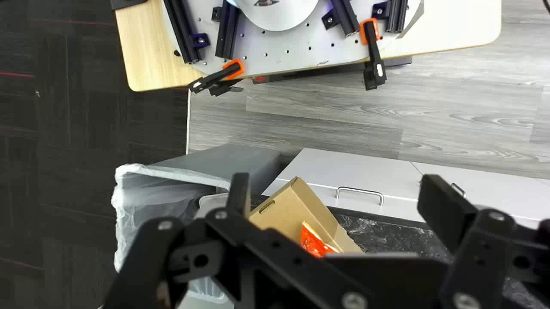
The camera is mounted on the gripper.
Q1. Work out how far the surface at <62, 19> is from the surface at <366, 205>. (in m)
A1. 1.87 m.

Q2. What is the distance between the camera and the surface at <285, 210> in m?
A2. 0.56 m.

Q3. Give me the depth of the surface at <102, 237>. (in m)
A3. 1.89 m.

Q4. Please determine how far apart the surface at <102, 237> and the surface at <446, 112> are. (in m)
A4. 1.96 m.

